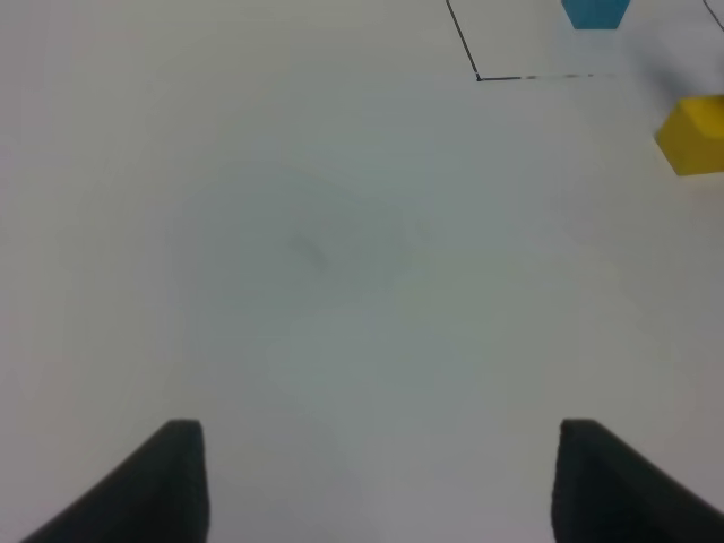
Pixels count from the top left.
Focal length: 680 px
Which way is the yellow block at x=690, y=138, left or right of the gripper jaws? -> Right
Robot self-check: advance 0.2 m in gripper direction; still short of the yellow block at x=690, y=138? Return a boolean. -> True
